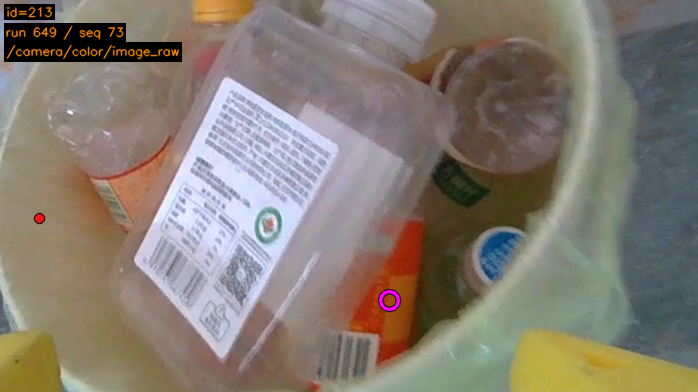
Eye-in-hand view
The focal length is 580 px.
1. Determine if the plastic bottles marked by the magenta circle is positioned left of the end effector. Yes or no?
no
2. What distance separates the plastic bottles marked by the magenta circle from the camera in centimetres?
23.5
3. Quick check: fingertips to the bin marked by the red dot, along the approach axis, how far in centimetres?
16.4
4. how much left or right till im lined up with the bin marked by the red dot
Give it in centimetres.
11.7 left
